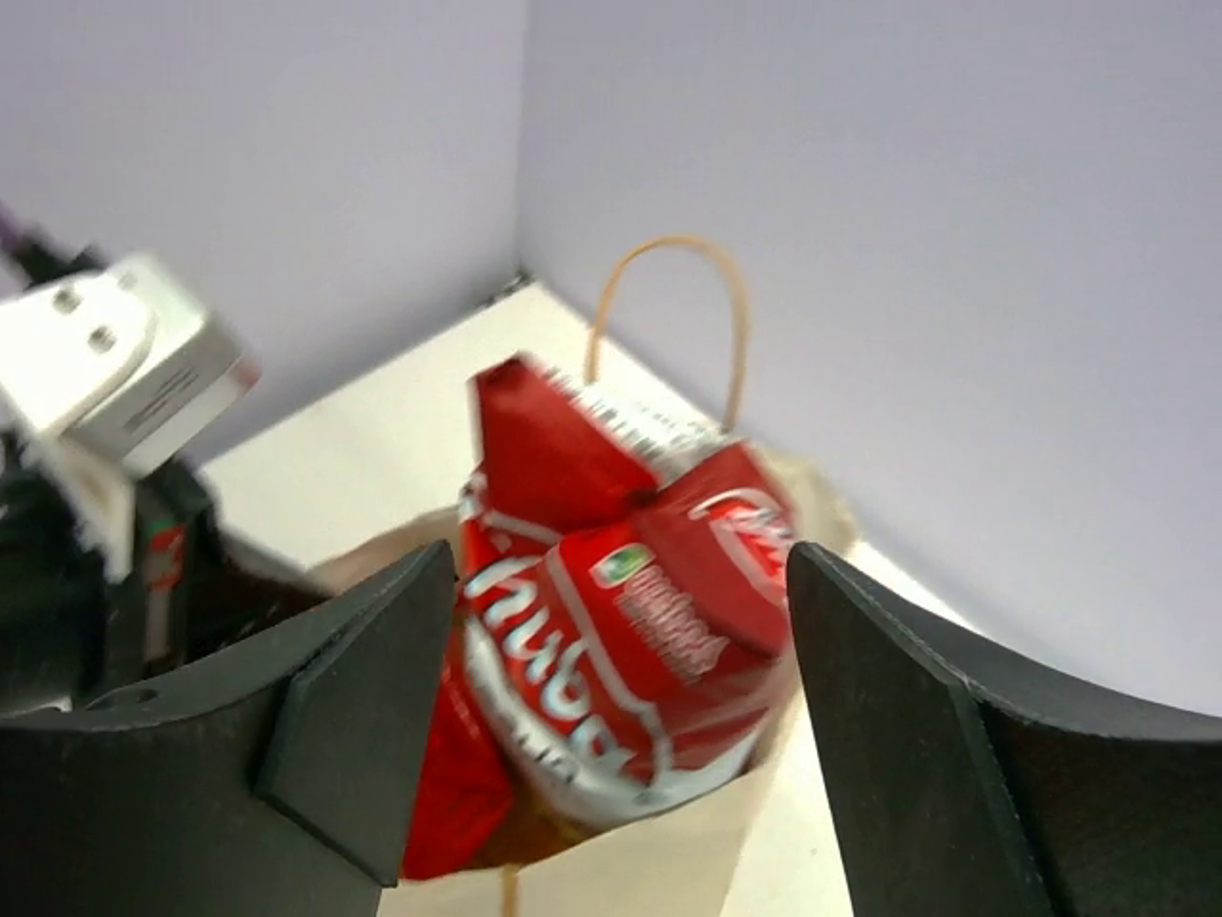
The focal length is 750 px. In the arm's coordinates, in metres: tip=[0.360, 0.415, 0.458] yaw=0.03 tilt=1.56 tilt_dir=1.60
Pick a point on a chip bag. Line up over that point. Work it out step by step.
Chip bag: at (611, 652)
Going straight down, the gripper lands at: (574, 750)
Gap right in the image ≈ 0.008 m
Gap up in the image ≈ 0.020 m
Image right, in the arm's axes = (cos(yaw), sin(yaw)) = (cos(0.03), sin(0.03)) = (1.000, 0.030)
Image up, in the arm's axes = (-sin(yaw), cos(yaw)) = (-0.030, 1.000)
Move = gap right × image right + gap up × image up = 0.008 × (1.000, 0.030) + 0.020 × (-0.030, 1.000) = (0.007, 0.020) m
New position = tip + move = (0.360, 0.415) + (0.007, 0.020) = (0.367, 0.435) m
Length of the move = √(0.007² + 0.020²) = 0.021 m
Lined up to begin with (within 0.02 m)? 0.021 ≥ 0.02, so no
